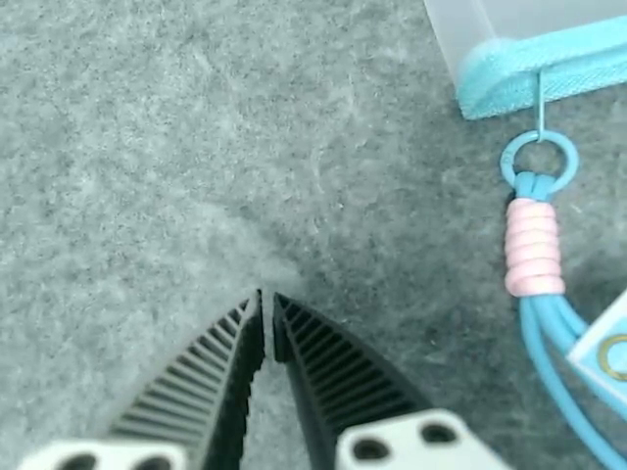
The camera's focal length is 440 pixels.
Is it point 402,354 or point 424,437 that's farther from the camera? Point 402,354.
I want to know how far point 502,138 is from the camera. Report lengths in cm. 14.3 centimetres.
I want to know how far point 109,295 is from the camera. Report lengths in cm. 15.2 centimetres.
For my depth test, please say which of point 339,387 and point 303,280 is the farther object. Point 303,280.
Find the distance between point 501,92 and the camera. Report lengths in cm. 13.3 centimetres.
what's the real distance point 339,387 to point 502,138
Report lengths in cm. 9.8 centimetres.
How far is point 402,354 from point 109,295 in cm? 10.0 centimetres.
